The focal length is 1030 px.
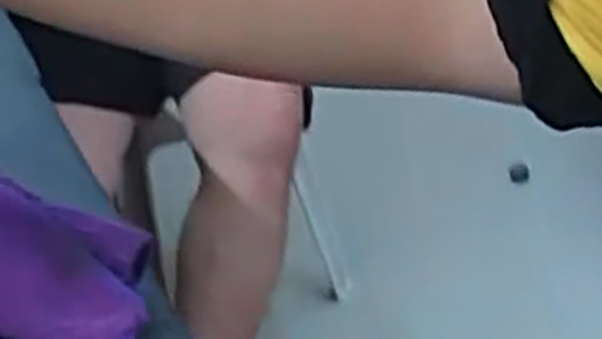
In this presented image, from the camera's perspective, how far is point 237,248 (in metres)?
1.336

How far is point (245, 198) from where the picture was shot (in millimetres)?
1322

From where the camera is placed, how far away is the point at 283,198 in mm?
1343

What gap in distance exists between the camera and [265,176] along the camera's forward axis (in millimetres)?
1321

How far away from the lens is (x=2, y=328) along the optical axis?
0.477 meters

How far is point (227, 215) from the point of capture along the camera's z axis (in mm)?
1323

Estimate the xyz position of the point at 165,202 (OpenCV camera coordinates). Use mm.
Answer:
(-199, 49, 1572)

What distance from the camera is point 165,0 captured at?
44.5 cm

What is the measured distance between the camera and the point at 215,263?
1.333 m

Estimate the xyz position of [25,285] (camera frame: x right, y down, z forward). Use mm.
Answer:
(-124, 52, 488)

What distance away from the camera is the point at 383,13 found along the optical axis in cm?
44.7

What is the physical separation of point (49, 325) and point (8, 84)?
0.342 metres

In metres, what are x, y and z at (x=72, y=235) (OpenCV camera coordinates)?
(-0.106, 0.031, 0.502)
